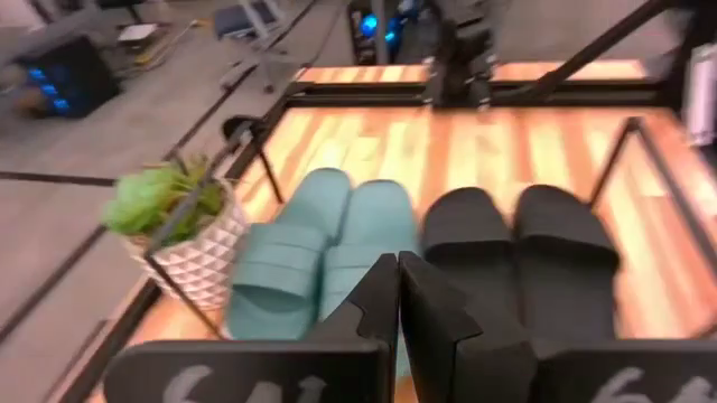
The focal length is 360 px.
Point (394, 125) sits 71 cm from the camera.
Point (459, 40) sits 62 cm from the camera.
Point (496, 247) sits 35 cm from the camera.
